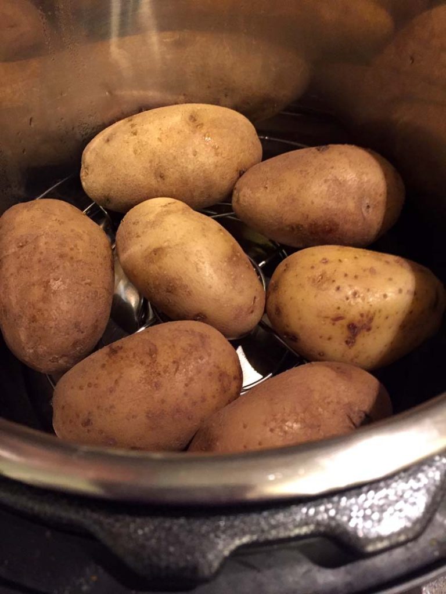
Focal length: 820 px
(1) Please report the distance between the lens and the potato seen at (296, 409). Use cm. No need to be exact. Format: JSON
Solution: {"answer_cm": 36}
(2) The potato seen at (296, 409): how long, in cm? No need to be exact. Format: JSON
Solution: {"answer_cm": 9}
